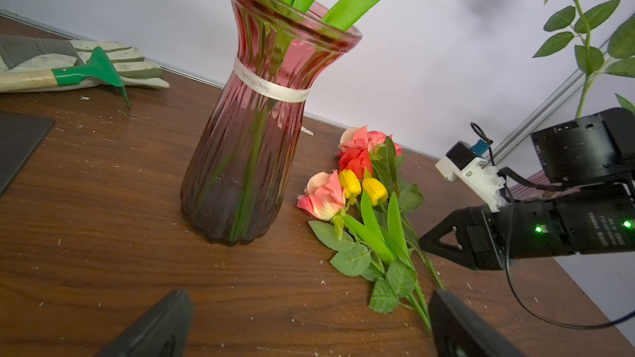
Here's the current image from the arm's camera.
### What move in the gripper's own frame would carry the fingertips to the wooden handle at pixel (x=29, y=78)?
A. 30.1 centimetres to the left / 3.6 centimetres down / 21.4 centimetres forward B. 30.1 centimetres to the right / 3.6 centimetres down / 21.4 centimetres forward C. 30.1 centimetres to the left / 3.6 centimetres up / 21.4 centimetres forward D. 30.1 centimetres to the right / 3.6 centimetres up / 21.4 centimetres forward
C

